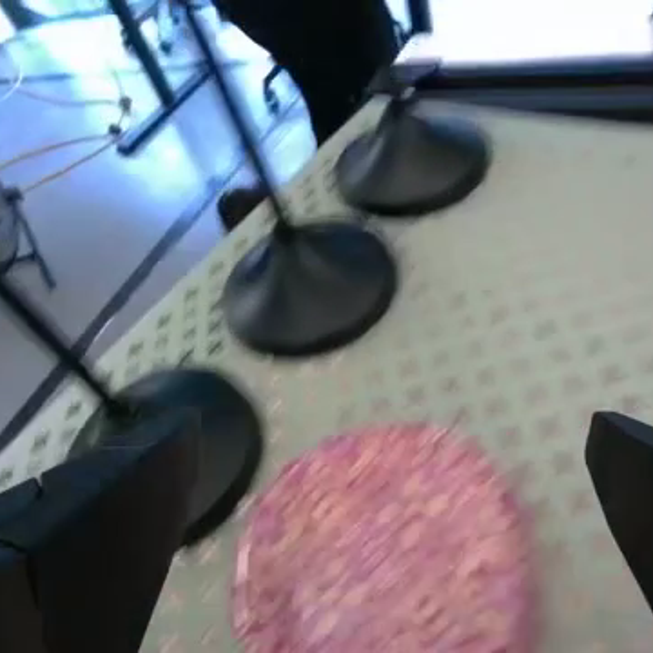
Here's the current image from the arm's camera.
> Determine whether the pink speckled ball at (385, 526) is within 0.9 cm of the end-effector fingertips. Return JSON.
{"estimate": false}
